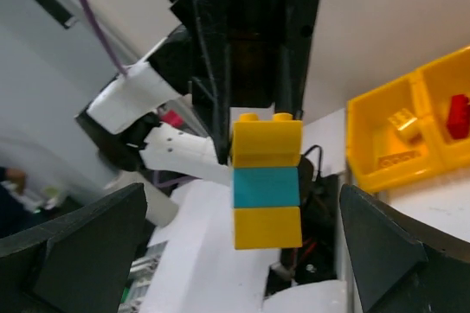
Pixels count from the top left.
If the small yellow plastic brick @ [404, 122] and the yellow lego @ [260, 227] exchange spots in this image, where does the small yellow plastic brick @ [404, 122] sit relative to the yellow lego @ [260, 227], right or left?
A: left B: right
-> A
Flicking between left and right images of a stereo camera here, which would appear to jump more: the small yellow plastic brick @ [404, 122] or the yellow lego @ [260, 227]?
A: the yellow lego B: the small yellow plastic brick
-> A
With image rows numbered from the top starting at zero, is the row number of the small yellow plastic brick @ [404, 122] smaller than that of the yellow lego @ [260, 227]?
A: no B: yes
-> B
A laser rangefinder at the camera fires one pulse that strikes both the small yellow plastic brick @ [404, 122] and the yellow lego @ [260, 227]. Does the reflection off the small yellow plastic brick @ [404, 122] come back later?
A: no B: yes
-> B
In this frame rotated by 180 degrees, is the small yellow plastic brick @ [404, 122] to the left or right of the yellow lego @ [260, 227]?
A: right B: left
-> B
